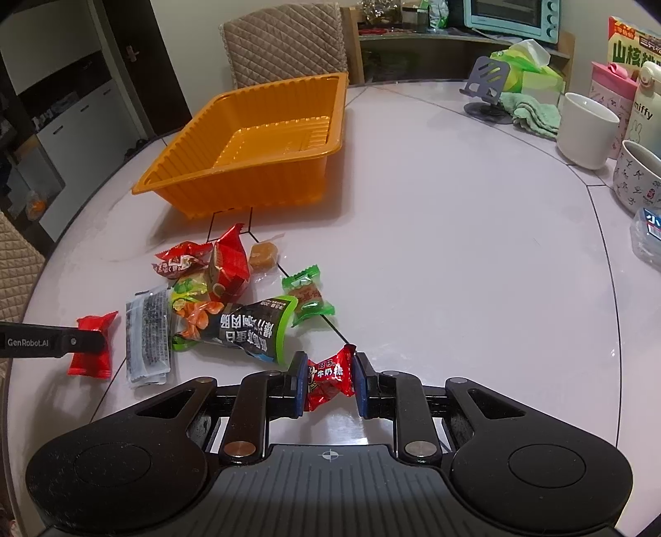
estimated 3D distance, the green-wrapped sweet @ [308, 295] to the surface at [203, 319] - 72 mm
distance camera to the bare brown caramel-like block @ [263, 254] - 243 mm
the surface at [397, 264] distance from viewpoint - 236 mm
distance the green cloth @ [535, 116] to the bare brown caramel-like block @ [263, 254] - 421 mm
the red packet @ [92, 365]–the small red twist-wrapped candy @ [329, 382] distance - 211 mm
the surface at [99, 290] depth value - 278 mm
